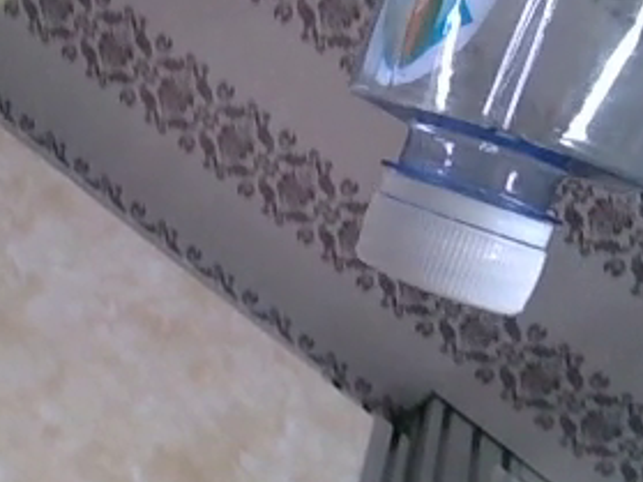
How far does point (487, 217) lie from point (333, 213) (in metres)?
0.55

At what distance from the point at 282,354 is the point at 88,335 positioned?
0.17 meters

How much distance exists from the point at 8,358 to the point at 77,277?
96 mm

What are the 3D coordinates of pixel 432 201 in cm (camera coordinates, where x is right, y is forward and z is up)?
(1.9, 16.7, 0.7)

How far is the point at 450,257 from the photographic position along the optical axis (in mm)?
166

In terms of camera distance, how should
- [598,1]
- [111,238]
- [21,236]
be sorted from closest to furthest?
[598,1] → [21,236] → [111,238]

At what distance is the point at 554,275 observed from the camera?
2.302ft

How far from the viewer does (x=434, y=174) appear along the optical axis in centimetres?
16.8

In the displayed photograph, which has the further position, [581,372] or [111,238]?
[581,372]

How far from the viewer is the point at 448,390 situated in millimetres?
764

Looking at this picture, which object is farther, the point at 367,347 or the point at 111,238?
the point at 367,347

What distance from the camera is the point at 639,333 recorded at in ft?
2.32

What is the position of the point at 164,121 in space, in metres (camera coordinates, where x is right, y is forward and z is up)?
(-0.124, 0.708, 0.095)

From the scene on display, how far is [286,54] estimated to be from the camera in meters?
0.66

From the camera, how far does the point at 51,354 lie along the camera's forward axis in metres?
0.53

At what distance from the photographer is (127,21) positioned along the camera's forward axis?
2.222 feet

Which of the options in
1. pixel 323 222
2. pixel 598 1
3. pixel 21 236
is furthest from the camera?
pixel 323 222

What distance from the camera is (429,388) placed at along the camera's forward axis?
0.77 metres

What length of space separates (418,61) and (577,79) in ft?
0.09

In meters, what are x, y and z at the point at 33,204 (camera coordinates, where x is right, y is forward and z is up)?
(-0.201, 0.614, 0.025)

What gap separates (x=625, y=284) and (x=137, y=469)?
1.236 ft

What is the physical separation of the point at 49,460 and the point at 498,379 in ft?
1.28

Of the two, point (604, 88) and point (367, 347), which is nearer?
point (604, 88)
